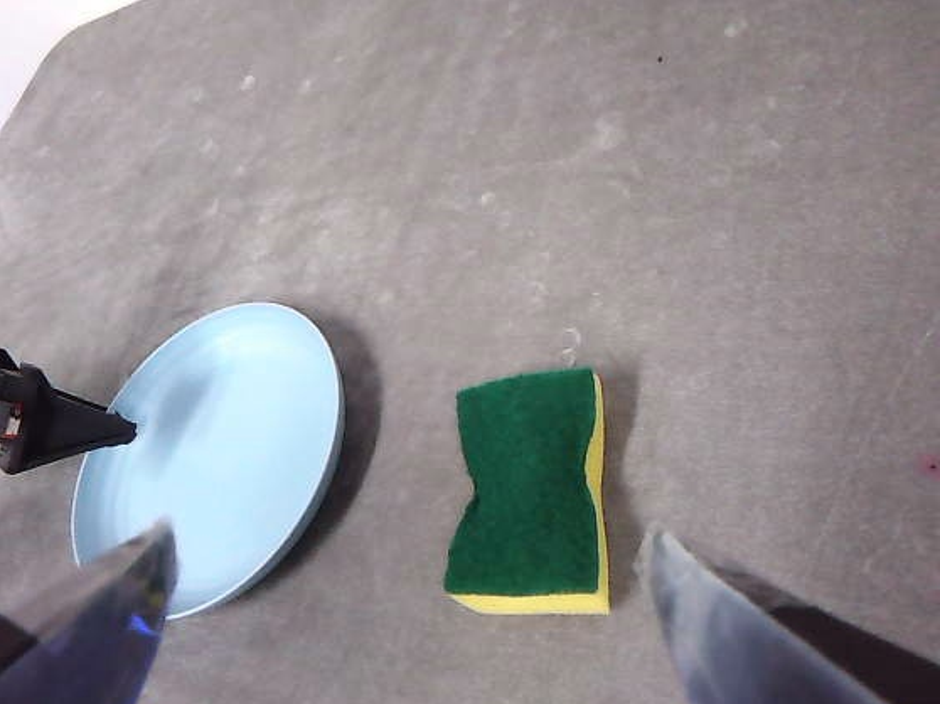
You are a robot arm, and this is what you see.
Which direction and how far sideways to align the fingertips with the sponge (inches)? No need to be exact. 2 to the right
Ignoring left-right and up-down, how far ahead of the fingers along the gripper's pointing direction is the sponge (inches)? No need to be exact. 6
The gripper tips — how far from the bright plate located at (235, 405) (inches)? No need to be exact. 14
